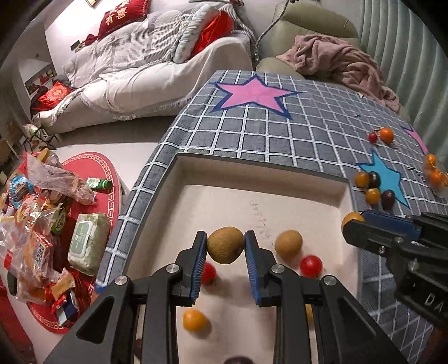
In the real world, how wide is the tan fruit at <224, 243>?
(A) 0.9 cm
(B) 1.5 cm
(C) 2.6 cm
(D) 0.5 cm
(C)

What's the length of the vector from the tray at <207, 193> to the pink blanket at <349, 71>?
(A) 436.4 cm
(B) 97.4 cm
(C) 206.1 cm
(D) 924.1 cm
(B)

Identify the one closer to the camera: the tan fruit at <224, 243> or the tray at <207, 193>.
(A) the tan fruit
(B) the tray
(A)

